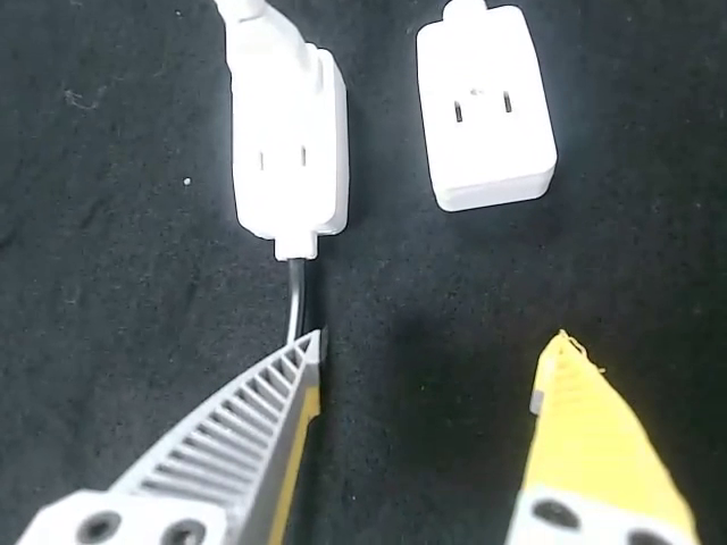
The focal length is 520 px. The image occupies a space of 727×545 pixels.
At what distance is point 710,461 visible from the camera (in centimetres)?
12.6

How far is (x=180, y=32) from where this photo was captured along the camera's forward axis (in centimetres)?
17.3

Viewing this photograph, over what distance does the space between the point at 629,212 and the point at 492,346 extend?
0.166 ft

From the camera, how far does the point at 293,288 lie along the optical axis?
0.479 feet

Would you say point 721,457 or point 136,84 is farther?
point 136,84

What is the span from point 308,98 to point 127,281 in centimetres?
8.1

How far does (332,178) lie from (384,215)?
0.022m

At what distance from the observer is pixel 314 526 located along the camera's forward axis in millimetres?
141

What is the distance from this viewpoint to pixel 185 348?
0.155 meters

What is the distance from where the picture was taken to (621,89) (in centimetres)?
14.3

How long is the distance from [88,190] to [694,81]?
0.183 metres

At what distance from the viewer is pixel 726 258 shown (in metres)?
0.132

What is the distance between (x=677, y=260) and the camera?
13.4cm

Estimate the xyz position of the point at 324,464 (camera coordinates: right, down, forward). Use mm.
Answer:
(-7, 55, 142)

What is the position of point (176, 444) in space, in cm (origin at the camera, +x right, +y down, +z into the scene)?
(-2.9, 3.0, 8.7)

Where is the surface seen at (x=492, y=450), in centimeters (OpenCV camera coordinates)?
(3.7, 4.8, 13.5)

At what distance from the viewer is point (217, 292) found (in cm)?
15.6

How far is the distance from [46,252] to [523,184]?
0.488 ft

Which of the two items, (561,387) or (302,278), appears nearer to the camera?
(561,387)

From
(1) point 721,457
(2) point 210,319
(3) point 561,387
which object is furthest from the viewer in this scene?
(2) point 210,319

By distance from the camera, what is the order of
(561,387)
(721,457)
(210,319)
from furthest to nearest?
(210,319), (721,457), (561,387)

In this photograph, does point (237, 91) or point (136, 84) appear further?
point (136, 84)

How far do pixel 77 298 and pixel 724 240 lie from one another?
0.609 ft
